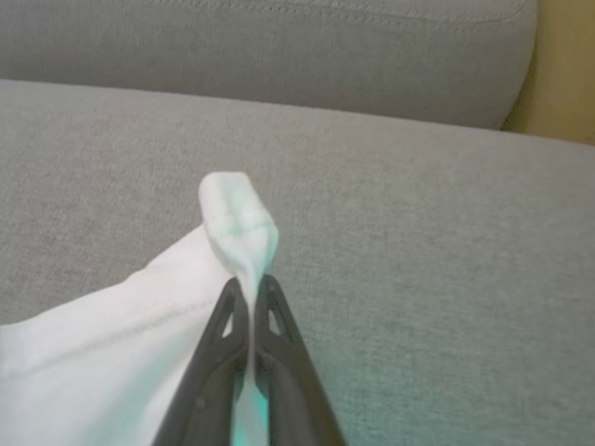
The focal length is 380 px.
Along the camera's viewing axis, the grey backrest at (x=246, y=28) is 333 millimeters out.
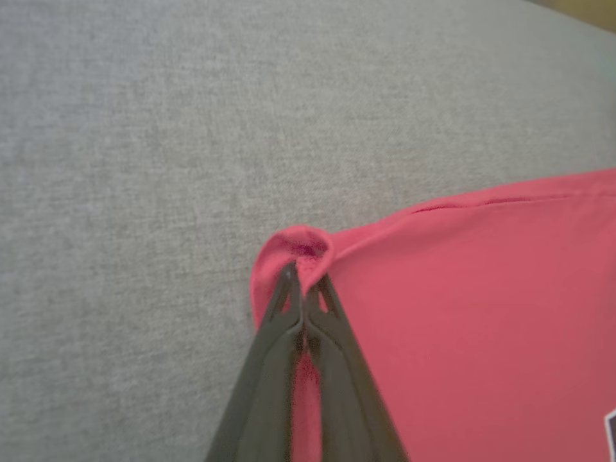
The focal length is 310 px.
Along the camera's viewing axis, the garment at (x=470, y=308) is 130 millimeters out.
